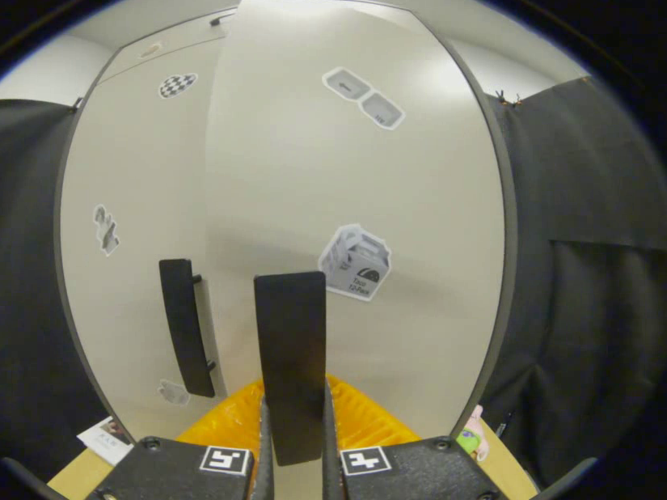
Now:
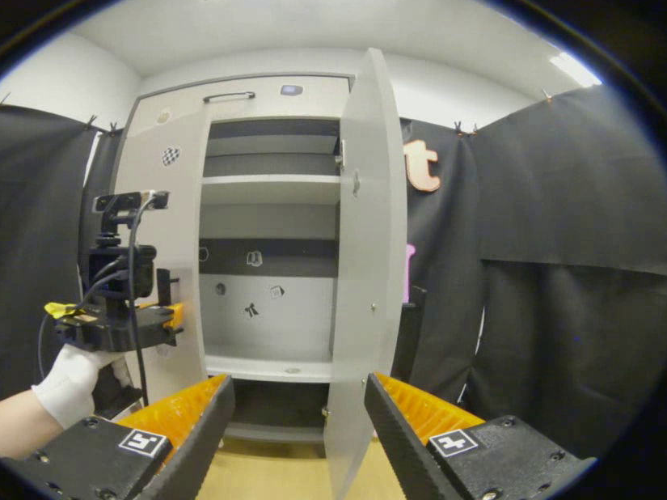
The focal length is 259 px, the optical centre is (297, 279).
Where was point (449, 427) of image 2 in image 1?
on the gripper
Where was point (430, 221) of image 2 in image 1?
hidden
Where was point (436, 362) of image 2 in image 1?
[503, 359]
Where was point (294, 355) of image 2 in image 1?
hidden
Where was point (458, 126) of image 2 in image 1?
[500, 95]
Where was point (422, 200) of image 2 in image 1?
hidden
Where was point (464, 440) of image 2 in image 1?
on the gripper
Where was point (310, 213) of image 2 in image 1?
hidden
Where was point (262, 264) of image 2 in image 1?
hidden
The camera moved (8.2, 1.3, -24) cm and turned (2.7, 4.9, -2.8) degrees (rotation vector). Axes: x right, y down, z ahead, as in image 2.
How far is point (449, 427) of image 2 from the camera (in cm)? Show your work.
In image 1: it moves with the camera, so can't triangulate
Depth by eye: about 7.6 cm
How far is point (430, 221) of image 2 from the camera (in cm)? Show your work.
In image 1: hidden, so can't triangulate
Depth by eye: about 96.9 cm
